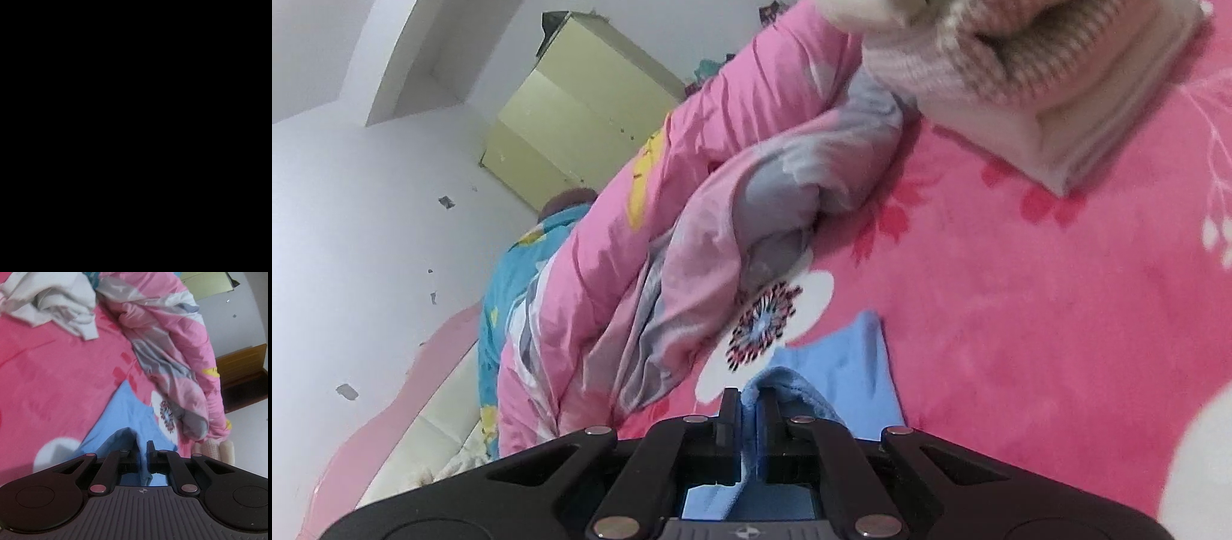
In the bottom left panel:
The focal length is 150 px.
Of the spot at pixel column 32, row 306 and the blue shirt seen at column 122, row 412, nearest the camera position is the spot at pixel column 32, row 306.
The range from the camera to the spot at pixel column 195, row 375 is 59.2 centimetres.
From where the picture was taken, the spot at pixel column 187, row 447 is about 71.0 centimetres away.
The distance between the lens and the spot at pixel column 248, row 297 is 151.4 centimetres.
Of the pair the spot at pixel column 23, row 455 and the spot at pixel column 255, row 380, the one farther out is the spot at pixel column 255, row 380.
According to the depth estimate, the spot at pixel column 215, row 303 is 177.7 centimetres from the camera.
